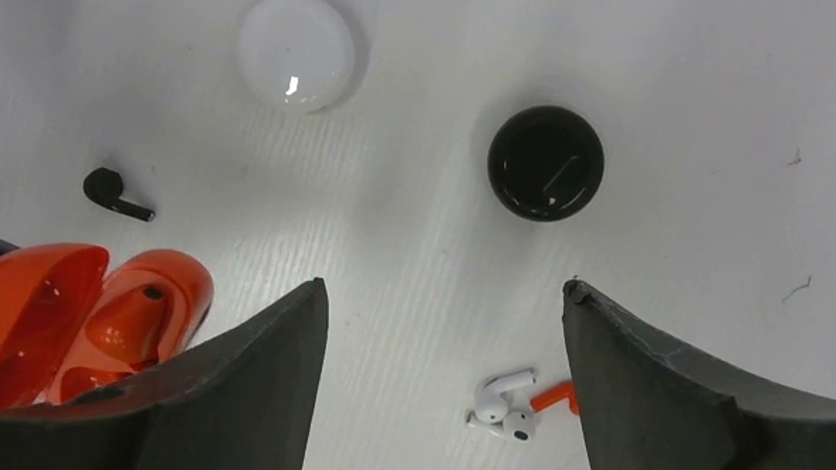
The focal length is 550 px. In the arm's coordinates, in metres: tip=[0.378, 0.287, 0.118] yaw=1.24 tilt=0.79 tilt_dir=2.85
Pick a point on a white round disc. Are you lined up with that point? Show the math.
White round disc: at (297, 50)
Going straight down, the gripper lands at: (455, 243)
Gap right in the image: about -0.065 m
Gap up in the image: about 0.082 m
Image right, in the arm's axes = (cos(yaw), sin(yaw)) = (cos(1.24), sin(1.24)) = (0.325, 0.946)
Image up, in the arm's axes = (-sin(yaw), cos(yaw)) = (-0.946, 0.325)
Move = gap right * image right + gap up * image up = -0.065 * (0.325, 0.946) + 0.082 * (-0.946, 0.325) = (-0.099, -0.035) m
New position = tip + move = (0.378, 0.287) + (-0.099, -0.035) = (0.279, 0.252) m
Distance to move = sqrt((-0.099)^2 + (-0.035)^2) = 0.105 m
Lined up (within 0.02 m)? 0.105 >= 0.02, so no
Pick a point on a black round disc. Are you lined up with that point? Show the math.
Black round disc: at (547, 160)
Going straight down, the gripper lands at: (455, 243)
Gap right in the image: about 0.038 m
Gap up in the image: about 0.037 m
Image right, in the arm's axes = (cos(yaw), sin(yaw)) = (cos(1.24), sin(1.24)) = (0.325, 0.946)
Image up, in the arm's axes = (-sin(yaw), cos(yaw)) = (-0.946, 0.325)
Move = gap right * image right + gap up * image up = 0.038 * (0.325, 0.946) + 0.037 * (-0.946, 0.325) = (-0.023, 0.048) m
New position = tip + move = (0.378, 0.287) + (-0.023, 0.048) = (0.355, 0.335) m
Distance to move = sqrt((-0.023)^2 + 0.048^2) = 0.053 m
Lined up (within 0.02 m)? 0.053 >= 0.02, so no
